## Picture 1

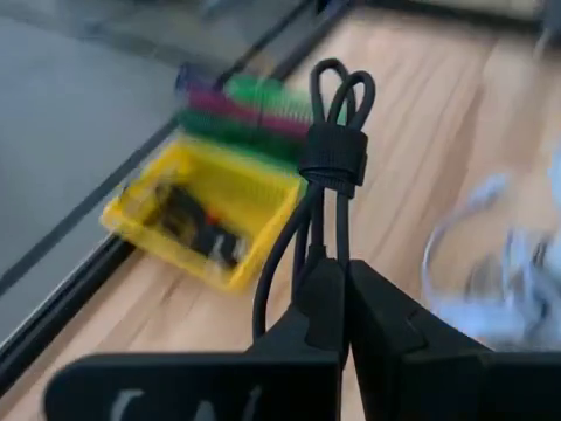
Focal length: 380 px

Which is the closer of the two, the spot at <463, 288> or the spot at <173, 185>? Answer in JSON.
{"estimate": "spot at <463, 288>"}
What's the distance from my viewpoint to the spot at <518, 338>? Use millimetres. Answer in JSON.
{"estimate_mm": 272}
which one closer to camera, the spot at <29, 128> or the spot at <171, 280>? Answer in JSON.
{"estimate": "spot at <171, 280>"}
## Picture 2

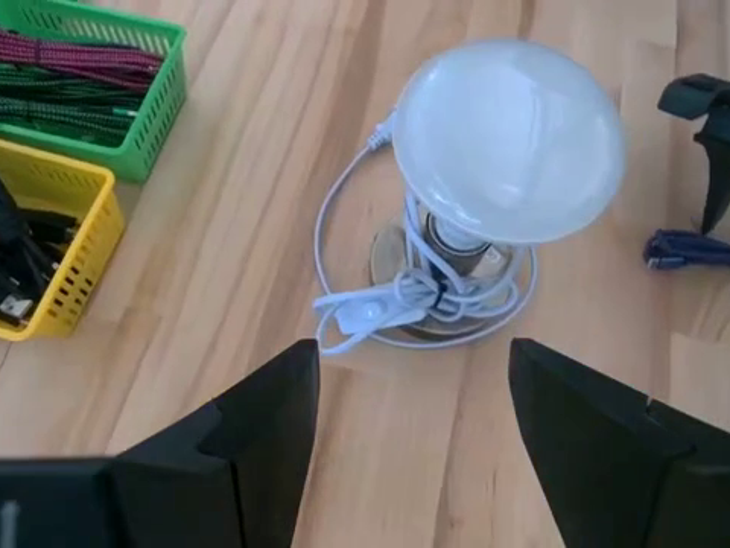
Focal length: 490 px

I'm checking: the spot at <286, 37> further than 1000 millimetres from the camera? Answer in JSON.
{"estimate": false}
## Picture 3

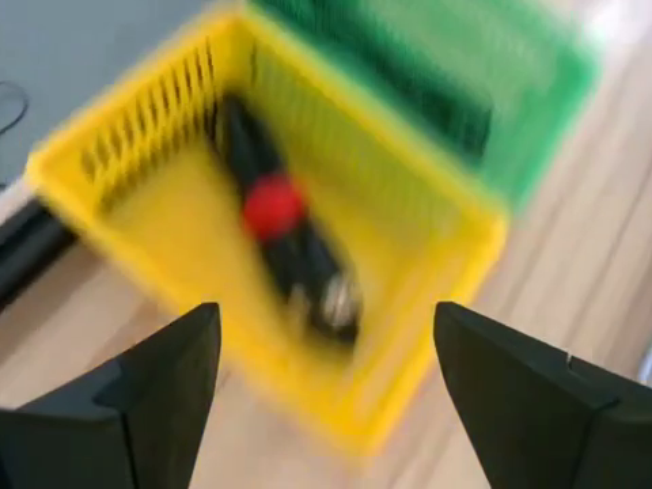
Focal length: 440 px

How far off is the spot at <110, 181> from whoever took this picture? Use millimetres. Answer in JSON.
{"estimate_mm": 177}
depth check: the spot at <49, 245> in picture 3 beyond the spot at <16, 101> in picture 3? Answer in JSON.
{"estimate": false}
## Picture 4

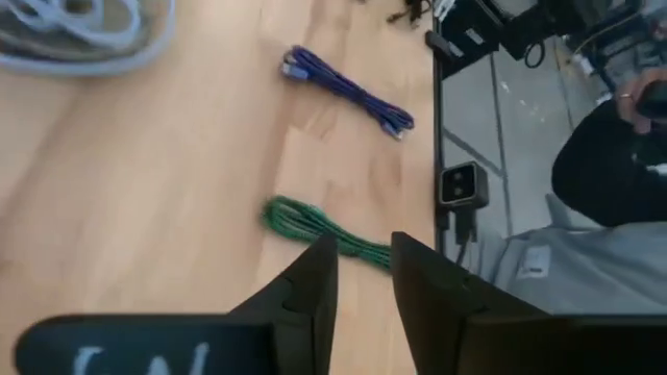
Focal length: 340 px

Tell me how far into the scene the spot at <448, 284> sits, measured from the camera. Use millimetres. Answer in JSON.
{"estimate_mm": 70}
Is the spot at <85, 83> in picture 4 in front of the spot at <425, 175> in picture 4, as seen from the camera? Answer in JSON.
{"estimate": true}
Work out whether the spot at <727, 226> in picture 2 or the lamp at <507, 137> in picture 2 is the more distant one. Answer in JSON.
{"estimate": "spot at <727, 226> in picture 2"}
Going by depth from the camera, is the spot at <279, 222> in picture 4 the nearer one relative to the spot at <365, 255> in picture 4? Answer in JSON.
{"estimate": true}
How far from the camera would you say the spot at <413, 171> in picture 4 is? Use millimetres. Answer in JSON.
{"estimate_mm": 380}
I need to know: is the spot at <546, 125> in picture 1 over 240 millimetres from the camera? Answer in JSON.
{"estimate": true}
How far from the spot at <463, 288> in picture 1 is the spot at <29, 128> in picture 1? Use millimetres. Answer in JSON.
{"estimate_mm": 2251}
